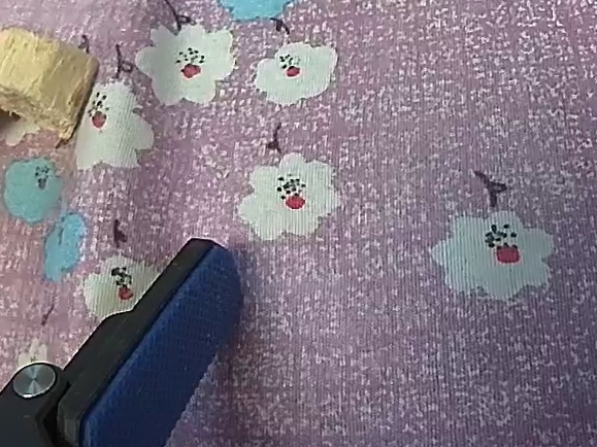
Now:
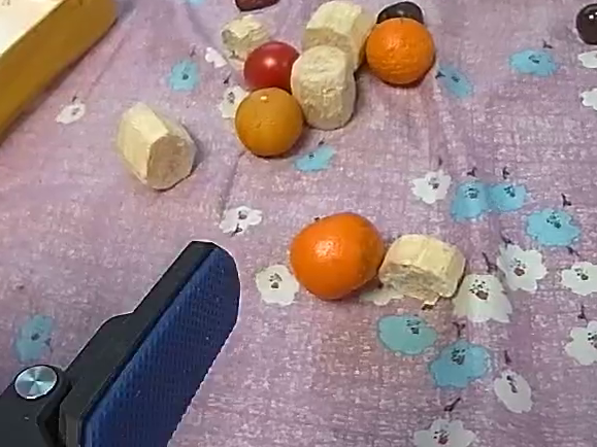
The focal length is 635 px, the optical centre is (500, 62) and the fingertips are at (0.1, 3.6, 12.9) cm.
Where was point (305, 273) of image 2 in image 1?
out of view
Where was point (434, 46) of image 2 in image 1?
out of view
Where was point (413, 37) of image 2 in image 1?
out of view
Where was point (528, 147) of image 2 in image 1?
out of view
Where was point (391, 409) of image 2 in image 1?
[1, 314]
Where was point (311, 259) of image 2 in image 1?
out of view
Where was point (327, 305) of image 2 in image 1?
out of view
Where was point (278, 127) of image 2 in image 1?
out of view
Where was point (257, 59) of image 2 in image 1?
out of view
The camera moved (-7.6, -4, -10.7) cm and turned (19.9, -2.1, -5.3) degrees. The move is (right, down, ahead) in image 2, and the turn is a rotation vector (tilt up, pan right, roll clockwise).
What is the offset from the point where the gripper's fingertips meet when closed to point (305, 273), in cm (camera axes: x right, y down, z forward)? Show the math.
Same point in image 1: out of view, so can't triangulate
Depth: about 20.7 cm
Right of the camera: about -6.9 cm
Down from the camera: about 7.4 cm
From the fingertips = (right, down, depth) - fingertips = (-6.9, 7.4, 20.7) - (0.1, 3.6, 12.9) = (-7.0, 3.8, 7.8) cm
Between the fingers? no
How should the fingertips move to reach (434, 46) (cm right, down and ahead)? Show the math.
Same point in image 1: out of view, so can't triangulate
Depth: about 32.4 cm
Right of the camera = (x - centre x) * depth / focal length = (434 - 500) * 32.4 / 635 = -3.4 cm
Down from the camera = (y - centre y) * depth / focal length = (46 - 62) * 32.4 / 635 = -0.8 cm
From the fingertips = (right, down, depth) - fingertips = (-3.4, -0.8, 32.4) - (0.1, 3.6, 12.9) = (-3.5, -4.4, 19.5) cm
Between the fingers? no
